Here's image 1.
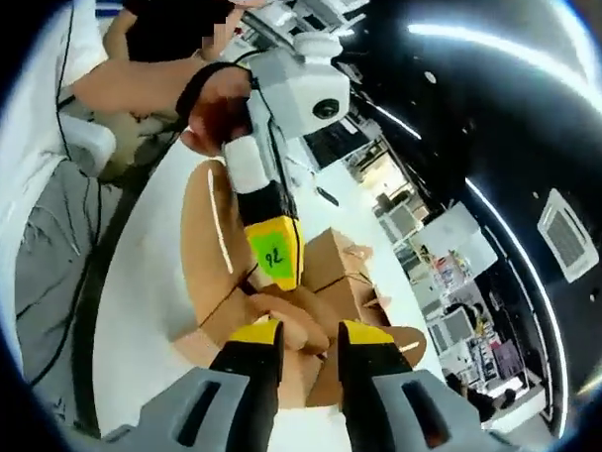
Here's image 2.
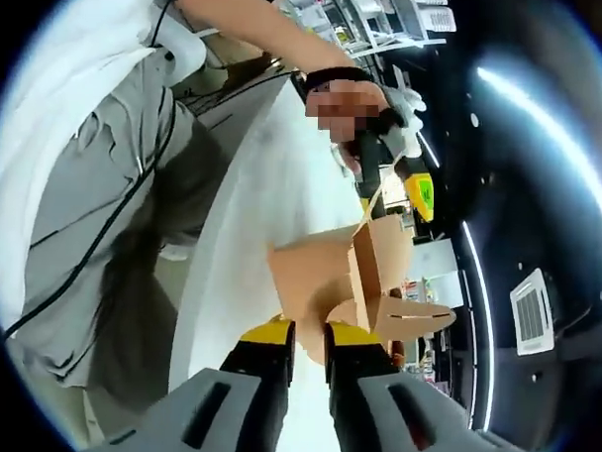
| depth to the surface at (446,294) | 3.2 m |
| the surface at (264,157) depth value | 0.2 m |
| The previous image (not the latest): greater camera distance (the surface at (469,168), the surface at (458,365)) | The surface at (469,168) |
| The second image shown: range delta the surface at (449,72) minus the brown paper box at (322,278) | 2.0 m |
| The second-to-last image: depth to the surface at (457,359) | 1.7 m |
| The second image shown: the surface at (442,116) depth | 3.1 m |
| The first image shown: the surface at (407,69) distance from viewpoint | 2.5 m |
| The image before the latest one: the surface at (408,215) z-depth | 2.6 m |
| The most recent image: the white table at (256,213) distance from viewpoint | 0.2 m |
